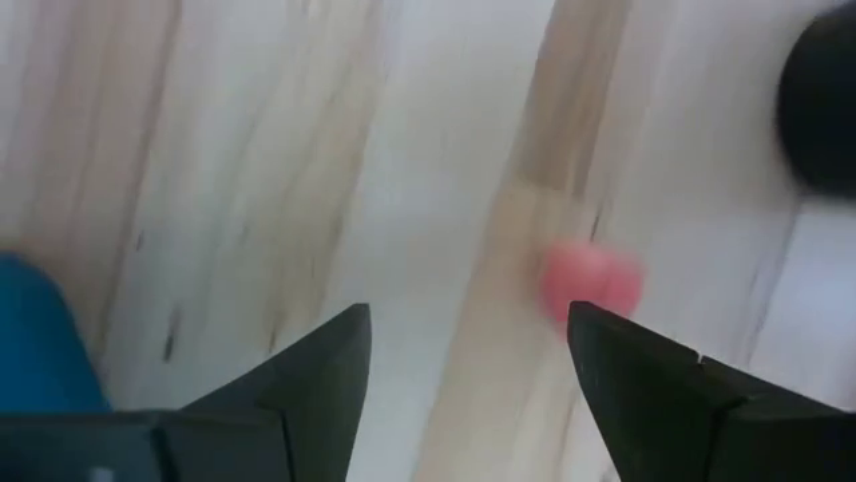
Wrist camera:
**Compute the depth of the black plant pot at pixel 816,114 in camera coordinates.
(a) 4 inches (b) 3 inches (c) 6 inches (d) 9 inches**
c

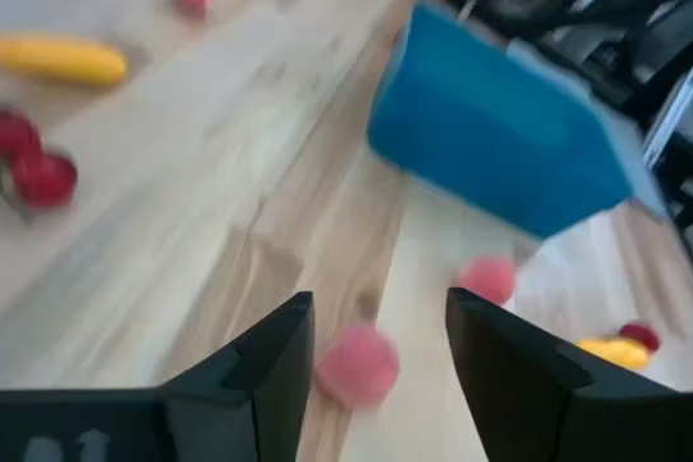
**Compute the depth of the cherry at pixel 0,132 in camera coordinates.
(a) 11 inches (b) 6 inches (c) 4 inches (d) 20 inches**
b

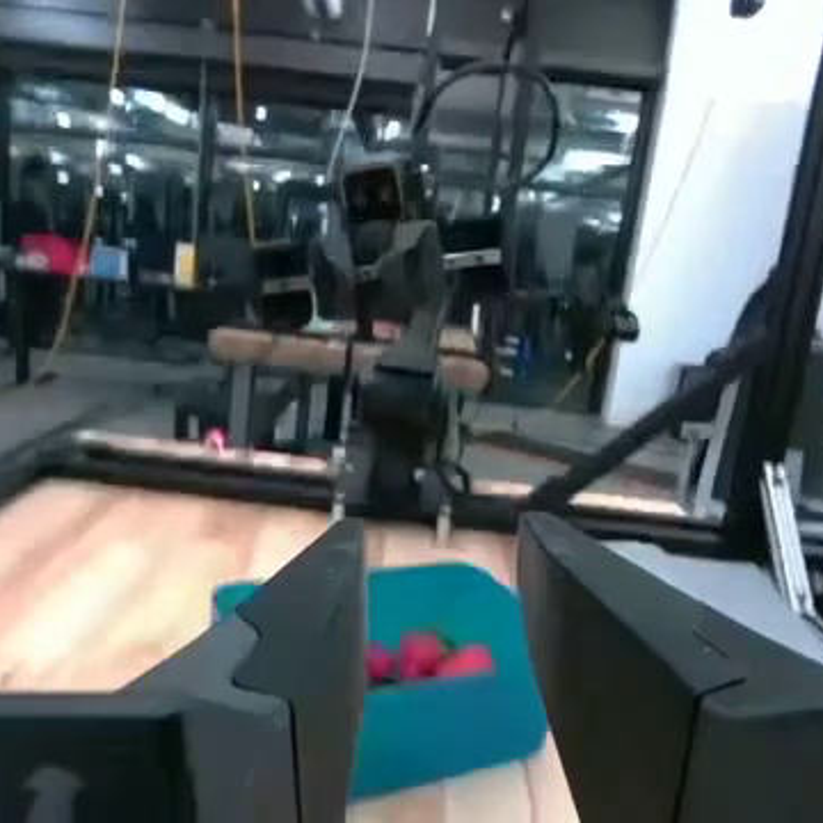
**Compute the depth of the red strawberry at pixel 421,648 in camera coordinates.
(a) 10 inches (b) 19 inches (c) 6 inches (d) 3 inches**
b

